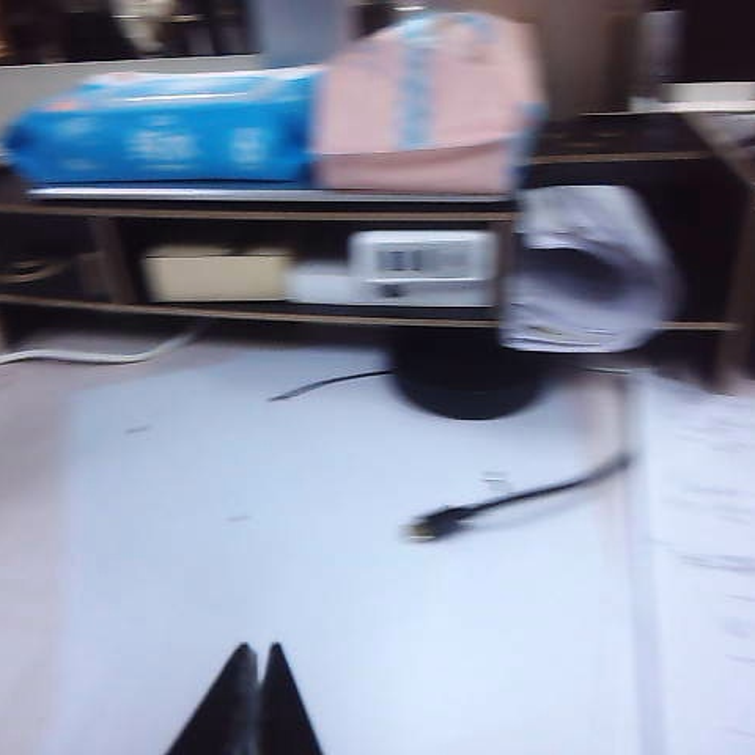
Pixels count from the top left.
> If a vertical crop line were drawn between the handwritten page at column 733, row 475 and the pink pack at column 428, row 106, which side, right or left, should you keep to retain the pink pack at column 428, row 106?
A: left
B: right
A: left
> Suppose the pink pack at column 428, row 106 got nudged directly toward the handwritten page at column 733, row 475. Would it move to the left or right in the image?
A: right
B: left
A: right
